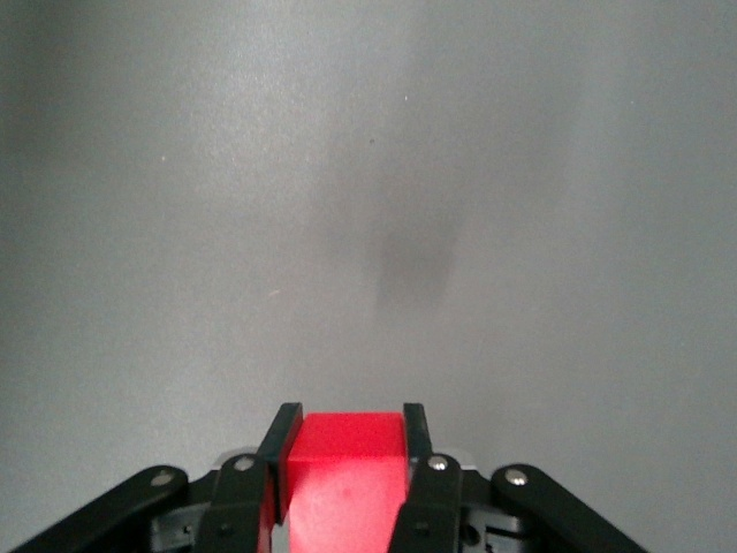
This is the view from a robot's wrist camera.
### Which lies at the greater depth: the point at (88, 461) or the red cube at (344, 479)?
point at (88, 461)

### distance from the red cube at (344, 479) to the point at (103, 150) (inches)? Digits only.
8.9

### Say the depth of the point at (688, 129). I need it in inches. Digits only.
11.4

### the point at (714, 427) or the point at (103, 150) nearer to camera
point at (103, 150)

